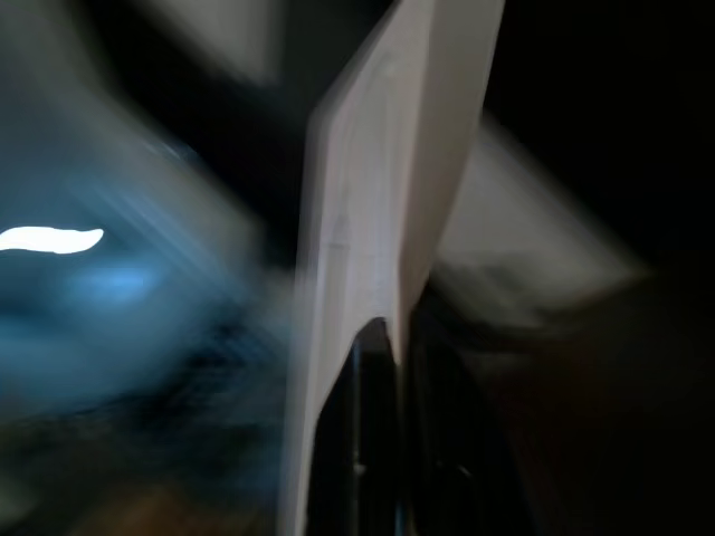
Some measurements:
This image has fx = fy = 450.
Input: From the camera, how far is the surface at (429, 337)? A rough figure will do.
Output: 9 cm
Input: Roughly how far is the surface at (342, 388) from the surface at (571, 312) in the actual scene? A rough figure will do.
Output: 87 cm
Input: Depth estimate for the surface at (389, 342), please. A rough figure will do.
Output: 9 cm
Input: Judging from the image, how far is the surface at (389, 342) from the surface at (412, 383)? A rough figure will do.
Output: 1 cm
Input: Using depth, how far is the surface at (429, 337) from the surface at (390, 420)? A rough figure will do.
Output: 2 cm
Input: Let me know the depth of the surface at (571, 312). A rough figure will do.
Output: 85 cm
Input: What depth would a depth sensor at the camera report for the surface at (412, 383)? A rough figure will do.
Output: 8 cm
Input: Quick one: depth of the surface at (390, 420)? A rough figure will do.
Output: 7 cm
